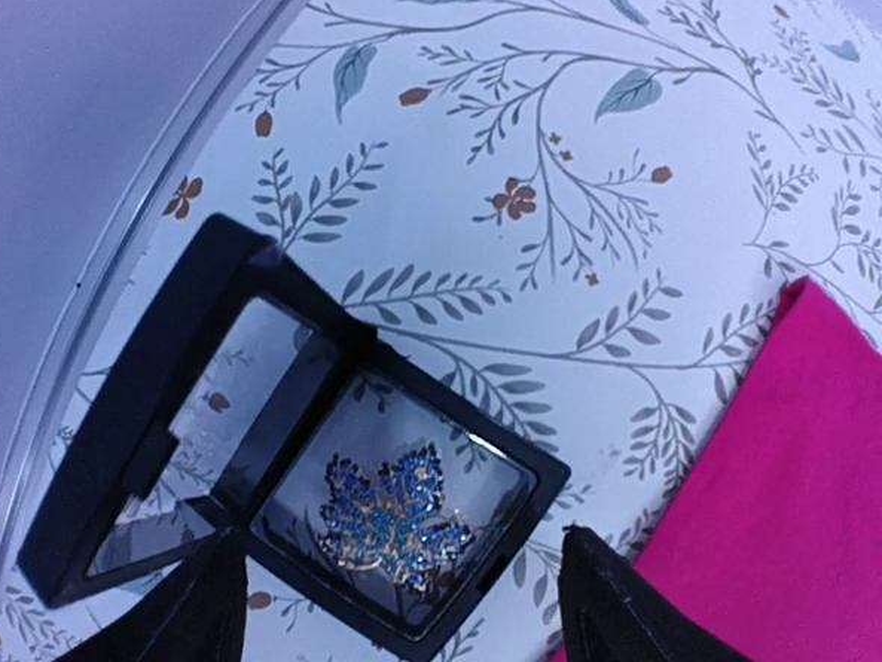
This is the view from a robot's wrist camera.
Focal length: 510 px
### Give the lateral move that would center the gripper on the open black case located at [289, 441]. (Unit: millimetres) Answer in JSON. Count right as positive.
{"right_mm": -31}

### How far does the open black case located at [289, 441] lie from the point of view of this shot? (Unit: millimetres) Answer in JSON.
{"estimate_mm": 131}

